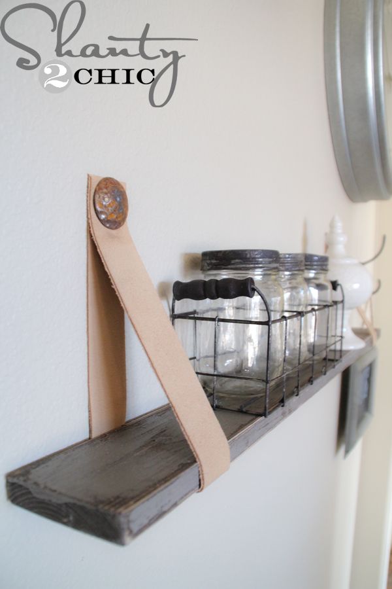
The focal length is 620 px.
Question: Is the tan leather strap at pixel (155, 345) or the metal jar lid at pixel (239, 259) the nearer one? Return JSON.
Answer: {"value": "tan leather strap"}

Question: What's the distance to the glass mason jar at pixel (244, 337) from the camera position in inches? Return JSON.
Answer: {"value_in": 28.8}

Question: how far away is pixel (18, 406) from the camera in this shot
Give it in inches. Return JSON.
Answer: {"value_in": 21.3}

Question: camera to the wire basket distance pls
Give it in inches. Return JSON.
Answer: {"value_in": 30.6}

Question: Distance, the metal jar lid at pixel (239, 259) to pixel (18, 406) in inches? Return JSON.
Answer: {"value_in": 11.5}

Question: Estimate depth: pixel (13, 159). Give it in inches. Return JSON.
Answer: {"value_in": 20.8}

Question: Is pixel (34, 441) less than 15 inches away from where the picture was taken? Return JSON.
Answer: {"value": false}

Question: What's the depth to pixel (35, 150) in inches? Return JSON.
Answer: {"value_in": 21.4}

